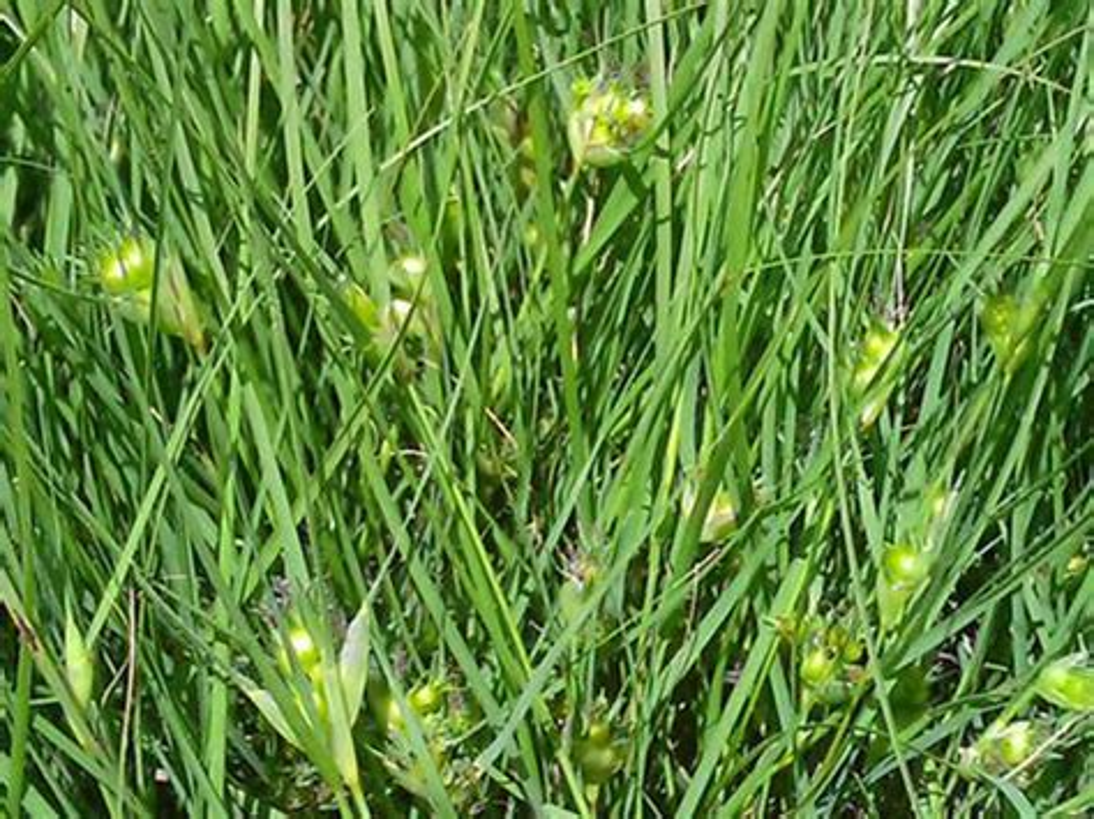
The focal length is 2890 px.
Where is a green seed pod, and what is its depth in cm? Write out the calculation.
Location: (139, 291)
Opposite edges: (111, 252), (204, 340)
Size in pixels = √((204 − 111)² + (340 − 252)²) = 128 px
Real size ≈ 1.5 cm
Depth = focal length × real size ÷ size in pixels = 2890 × 1.5 ÷ 128 = 33.9 cm
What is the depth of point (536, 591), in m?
0.358
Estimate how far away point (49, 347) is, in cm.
35.9
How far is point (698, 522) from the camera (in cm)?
34.1
